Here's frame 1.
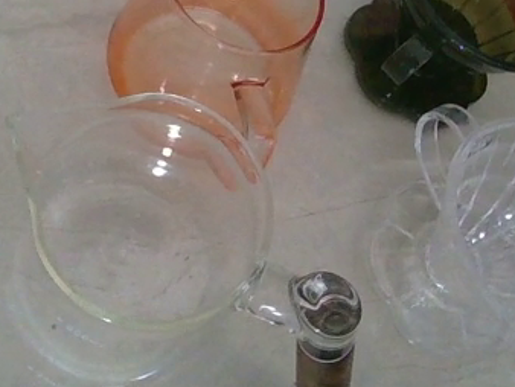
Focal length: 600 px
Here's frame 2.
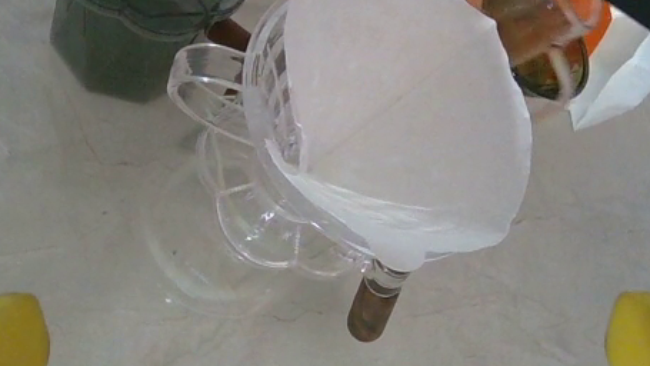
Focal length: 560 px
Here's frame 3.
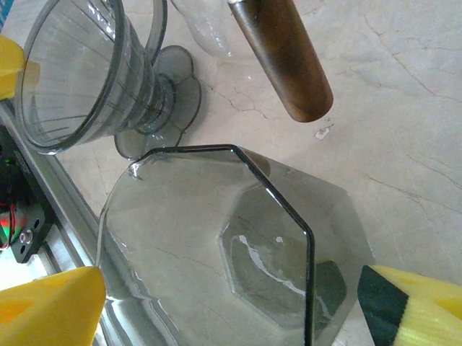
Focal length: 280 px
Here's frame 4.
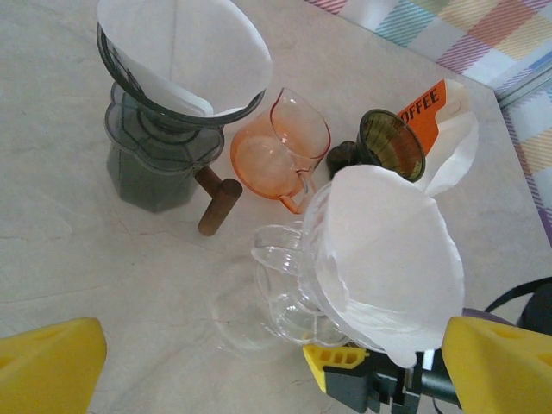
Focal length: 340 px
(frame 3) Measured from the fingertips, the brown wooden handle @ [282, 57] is 0.083 m away.
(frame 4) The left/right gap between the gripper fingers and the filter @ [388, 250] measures 0.065 m right.
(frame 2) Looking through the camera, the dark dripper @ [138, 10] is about 0.262 m away.
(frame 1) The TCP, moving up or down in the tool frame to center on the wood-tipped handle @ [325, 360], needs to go 0.089 m down.
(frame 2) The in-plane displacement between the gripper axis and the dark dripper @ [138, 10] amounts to 0.086 m left and 0.000 m up.
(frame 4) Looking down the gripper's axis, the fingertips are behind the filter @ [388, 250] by 0.092 m.
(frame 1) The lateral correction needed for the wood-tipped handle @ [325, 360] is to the right.
